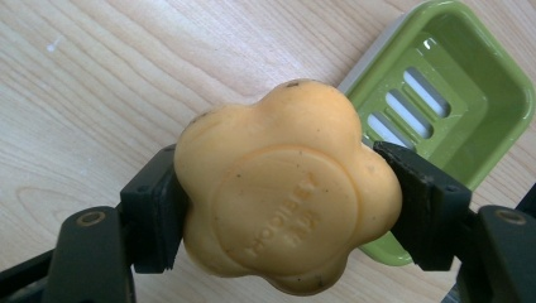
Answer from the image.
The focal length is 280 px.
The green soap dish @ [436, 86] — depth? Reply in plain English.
The green soap dish @ [436, 86] lies at roughly 17.1 centimetres from the camera.
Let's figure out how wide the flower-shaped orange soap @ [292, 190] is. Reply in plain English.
The flower-shaped orange soap @ [292, 190] measures 5.3 centimetres across.
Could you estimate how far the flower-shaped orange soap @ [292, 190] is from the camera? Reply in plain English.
Measured from the camera, the flower-shaped orange soap @ [292, 190] is 6.0 centimetres away.
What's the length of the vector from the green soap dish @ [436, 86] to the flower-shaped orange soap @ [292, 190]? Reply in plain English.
As the crow flies, the green soap dish @ [436, 86] to the flower-shaped orange soap @ [292, 190] is 15.7 centimetres.
